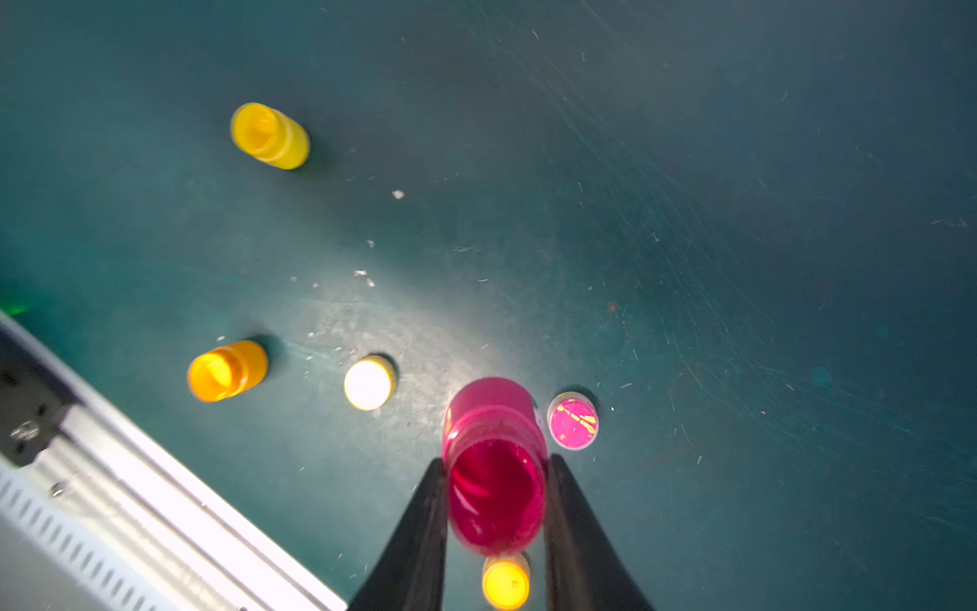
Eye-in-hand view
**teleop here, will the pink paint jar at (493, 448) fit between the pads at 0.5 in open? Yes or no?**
No

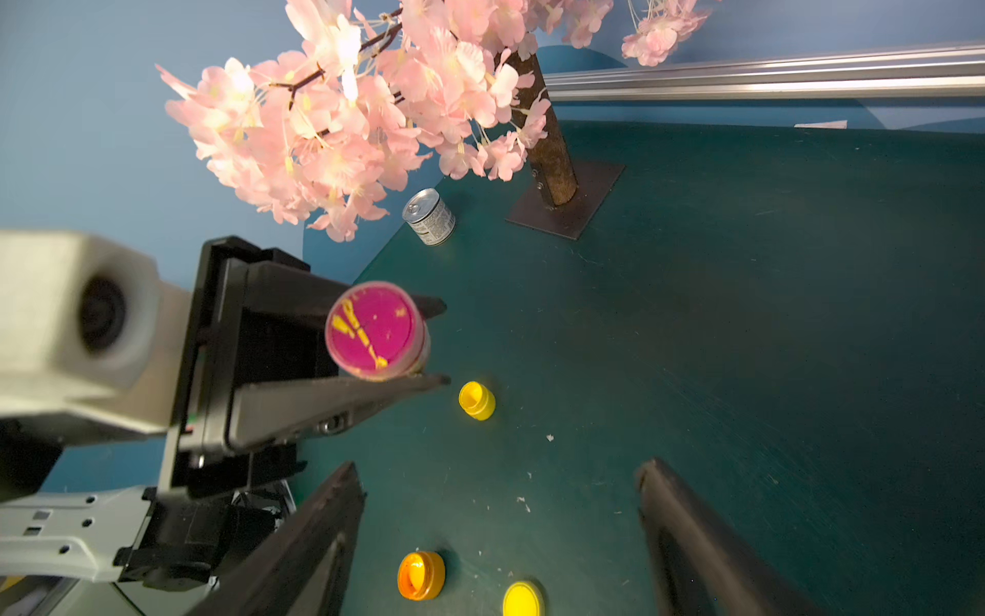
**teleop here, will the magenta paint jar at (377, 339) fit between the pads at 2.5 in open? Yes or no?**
Yes

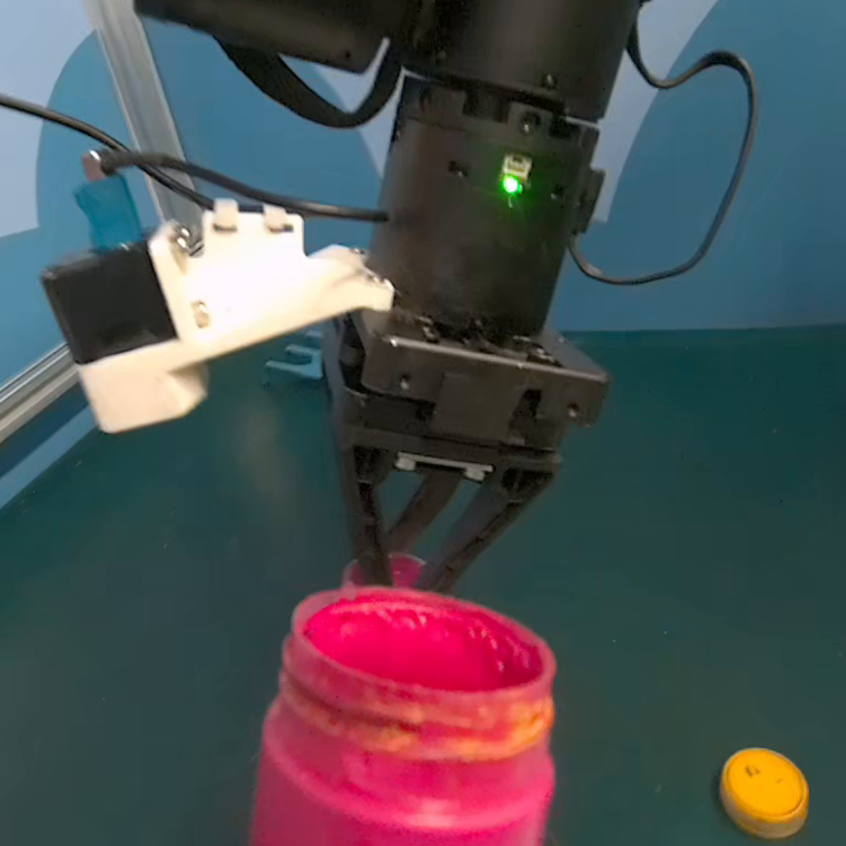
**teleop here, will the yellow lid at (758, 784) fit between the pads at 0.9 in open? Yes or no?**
No

